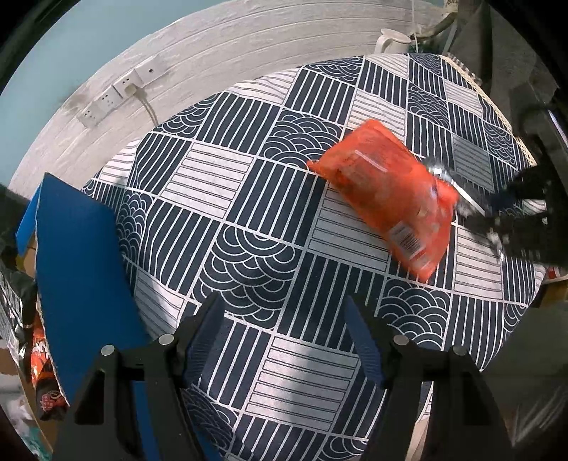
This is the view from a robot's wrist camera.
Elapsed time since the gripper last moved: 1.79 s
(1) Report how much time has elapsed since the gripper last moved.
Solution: 1.79 seconds have elapsed since the gripper last moved.
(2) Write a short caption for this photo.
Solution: Orange packet on a patterned tabletop
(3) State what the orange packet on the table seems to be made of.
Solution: It seems to be made of thin, shiny plastic film.
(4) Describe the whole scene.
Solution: An orange packet with a barcode lies on a table covered in a dark blue and white pattern of stripes and waves. Black gripper fingers show at the bottom, another dark gripper or mechanical arm reaches in from the right, and a blue box stands on the left. Behind the table are a pale wood-look surface with white power sockets and a white cup-like object.
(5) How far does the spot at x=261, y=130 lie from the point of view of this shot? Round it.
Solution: 21 centimetres
